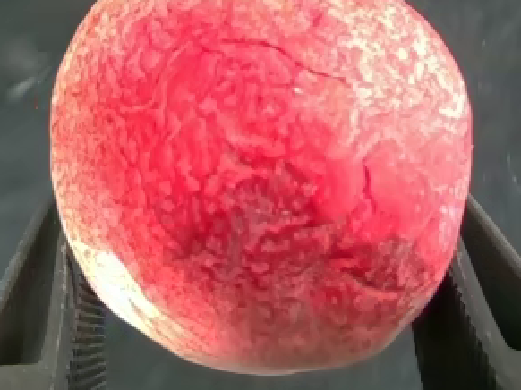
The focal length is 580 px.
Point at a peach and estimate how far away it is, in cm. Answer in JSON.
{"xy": [264, 111], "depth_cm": 6.6}
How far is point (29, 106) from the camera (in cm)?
15.7
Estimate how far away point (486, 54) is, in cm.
22.8
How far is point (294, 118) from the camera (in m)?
0.066
